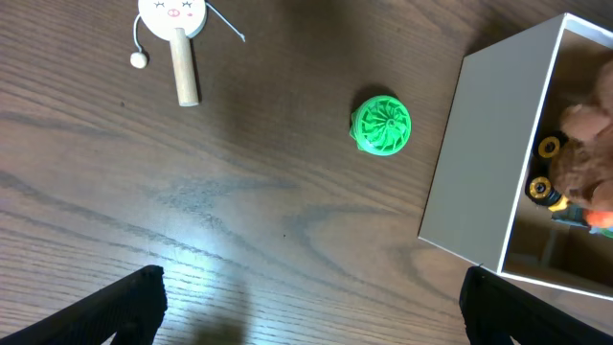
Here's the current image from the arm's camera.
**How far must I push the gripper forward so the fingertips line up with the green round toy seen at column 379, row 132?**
182 millimeters

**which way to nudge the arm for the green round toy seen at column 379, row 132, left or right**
right

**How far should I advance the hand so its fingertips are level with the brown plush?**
150 millimeters

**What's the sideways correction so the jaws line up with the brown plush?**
right: 215 millimeters

